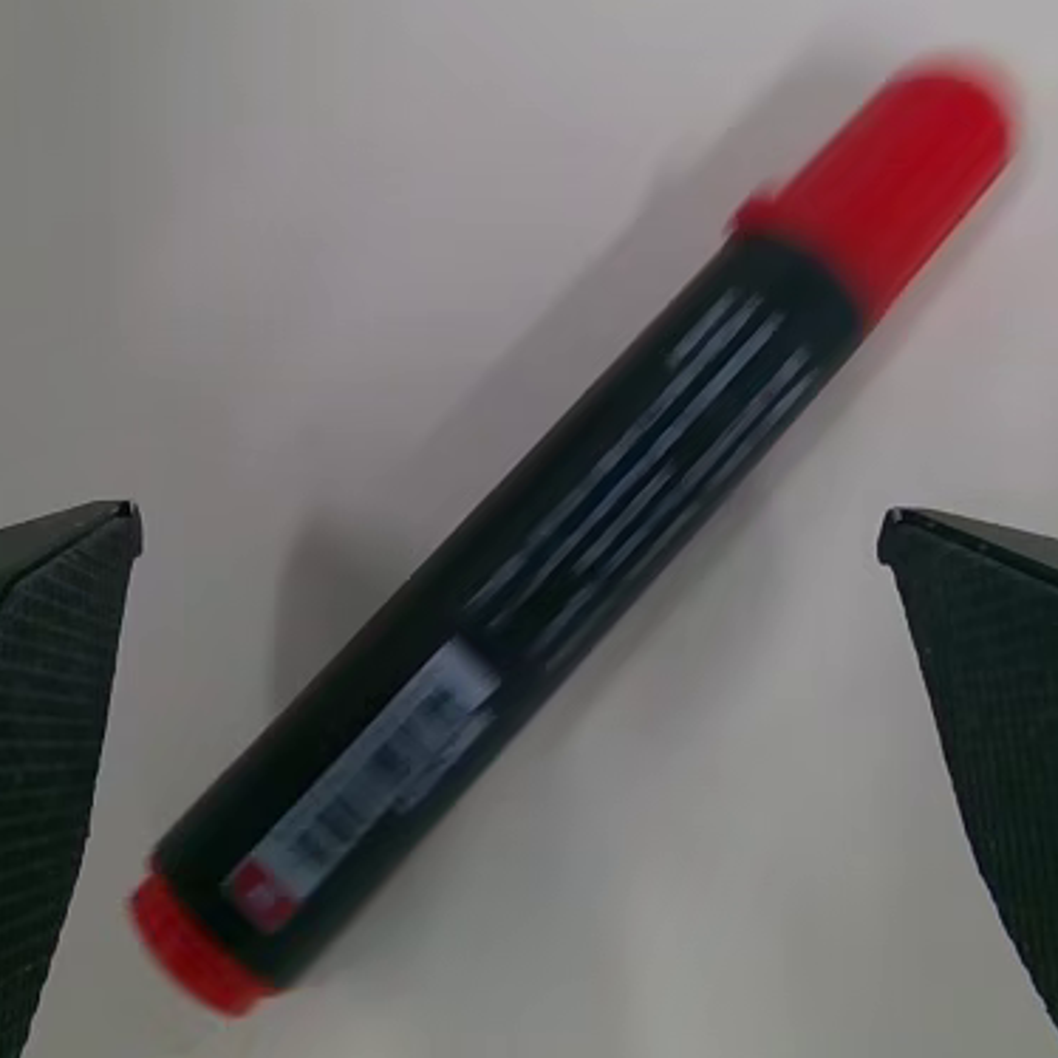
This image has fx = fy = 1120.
teleop here, will the red-capped black marker fit between the pads at 1.3 inches open? Write 1 for yes and 0 for no. -> 1
Need to know how long the red-capped black marker is before moving on. In inches, please. Leave out the unit. -> 5.1
